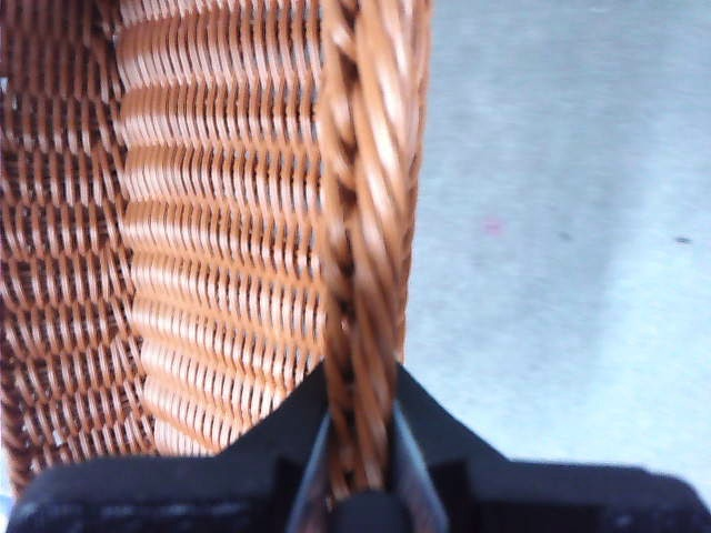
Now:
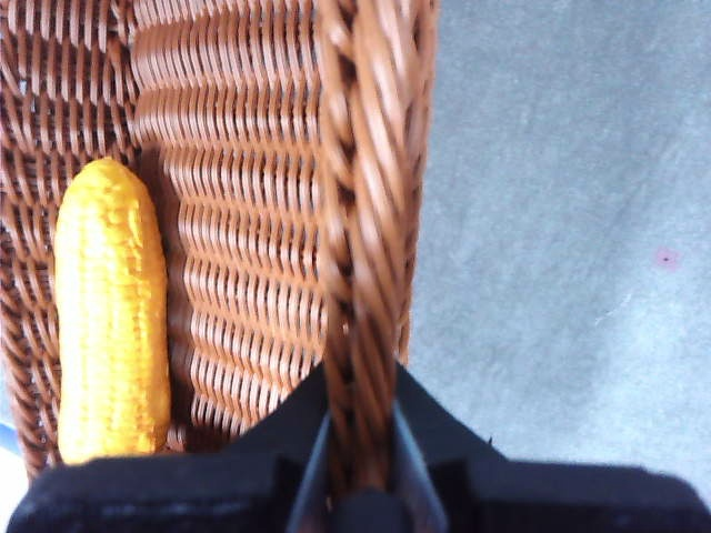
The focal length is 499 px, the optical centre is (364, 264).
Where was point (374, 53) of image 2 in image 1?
moved
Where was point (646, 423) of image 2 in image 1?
[514, 379]
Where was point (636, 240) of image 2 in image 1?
[463, 216]
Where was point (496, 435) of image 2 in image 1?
hidden
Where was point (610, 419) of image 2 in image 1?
[483, 382]
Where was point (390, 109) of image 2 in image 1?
moved
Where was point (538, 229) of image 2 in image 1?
hidden
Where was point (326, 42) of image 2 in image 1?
moved
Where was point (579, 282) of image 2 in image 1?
[427, 264]
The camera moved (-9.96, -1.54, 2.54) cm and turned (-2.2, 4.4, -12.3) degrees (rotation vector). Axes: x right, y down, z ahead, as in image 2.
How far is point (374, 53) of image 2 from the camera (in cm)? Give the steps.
Match in image 1: it moved, so can't triangulate
Depth: about 8.5 cm
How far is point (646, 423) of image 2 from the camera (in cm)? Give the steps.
Match in image 1: (514, 379)
Lens distortion: small
Without the rotation = (514, 379) rotated by (2.2, -4.4, 12.3) degrees = (447, 382)
Shift in x = 447 - 646 = -199 px
Pixels from centre = 447 - 364 = 83 px
Depth = (focal length * move right - pixels from centre * move ahead) / shift = (499 * (-9.96) - 83 * 2.54) / (-199) = (-4970.04 - 210.82) / (-199) = -5180.86 / (-199) = 26.0 cm
